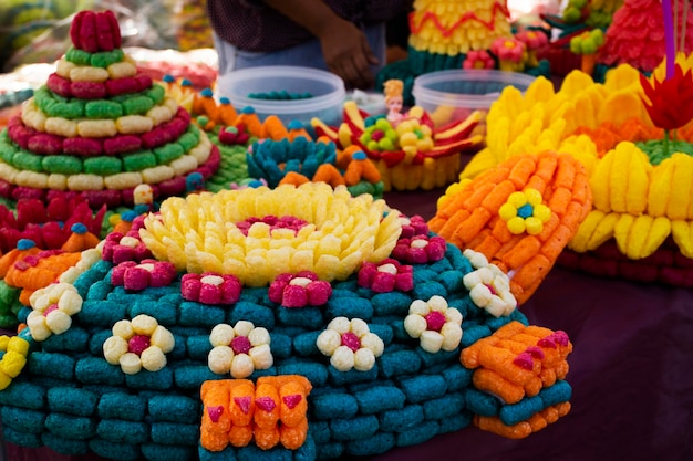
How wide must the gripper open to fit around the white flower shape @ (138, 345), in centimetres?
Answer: 6.3 centimetres
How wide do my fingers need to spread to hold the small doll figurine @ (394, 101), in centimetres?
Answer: 2.4 centimetres
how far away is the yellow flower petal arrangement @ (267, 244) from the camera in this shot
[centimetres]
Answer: 120.5 centimetres
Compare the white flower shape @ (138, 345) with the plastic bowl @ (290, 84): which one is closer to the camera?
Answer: The white flower shape
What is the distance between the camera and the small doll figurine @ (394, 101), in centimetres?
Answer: 183.5 centimetres
